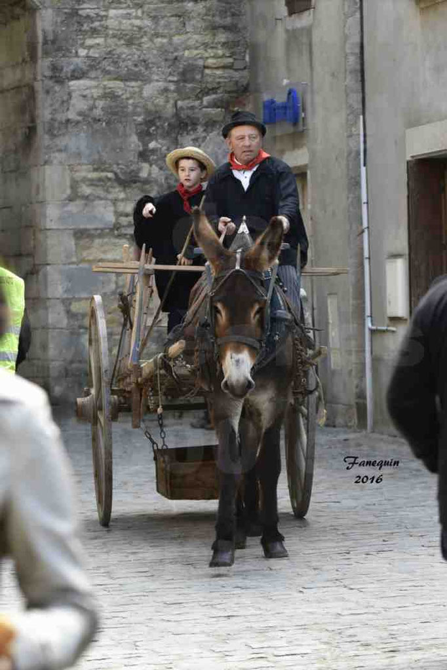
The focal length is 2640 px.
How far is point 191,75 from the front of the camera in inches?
1132

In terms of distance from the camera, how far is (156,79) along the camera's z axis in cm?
2865

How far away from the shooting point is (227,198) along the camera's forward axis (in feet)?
46.3

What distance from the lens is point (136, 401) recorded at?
14663 millimetres

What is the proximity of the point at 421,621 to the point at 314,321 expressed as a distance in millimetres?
16539

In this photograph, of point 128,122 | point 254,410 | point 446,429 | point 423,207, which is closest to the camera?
point 446,429

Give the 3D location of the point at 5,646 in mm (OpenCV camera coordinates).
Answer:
(-246, 351, 2982)

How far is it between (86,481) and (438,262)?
15.2ft

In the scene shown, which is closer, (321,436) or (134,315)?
(134,315)

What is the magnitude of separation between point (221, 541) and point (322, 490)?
551cm

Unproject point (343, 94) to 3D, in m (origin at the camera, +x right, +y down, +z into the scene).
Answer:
(1.15, -2.32, 25.47)

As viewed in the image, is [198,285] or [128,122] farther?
[128,122]

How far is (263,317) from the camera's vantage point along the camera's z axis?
498 inches

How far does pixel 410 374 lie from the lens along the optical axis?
7.46 m

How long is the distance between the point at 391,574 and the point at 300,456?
9.94 ft

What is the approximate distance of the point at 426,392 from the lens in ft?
24.4

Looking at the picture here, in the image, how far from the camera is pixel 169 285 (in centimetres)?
1518

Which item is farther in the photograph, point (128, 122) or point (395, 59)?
point (128, 122)

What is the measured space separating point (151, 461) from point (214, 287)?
960cm

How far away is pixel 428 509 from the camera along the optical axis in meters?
16.3

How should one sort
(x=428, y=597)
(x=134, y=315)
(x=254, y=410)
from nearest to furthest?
1. (x=428, y=597)
2. (x=254, y=410)
3. (x=134, y=315)

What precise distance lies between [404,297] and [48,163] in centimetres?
617

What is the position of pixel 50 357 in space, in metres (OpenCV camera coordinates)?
(-1.85, 0.24, 28.20)
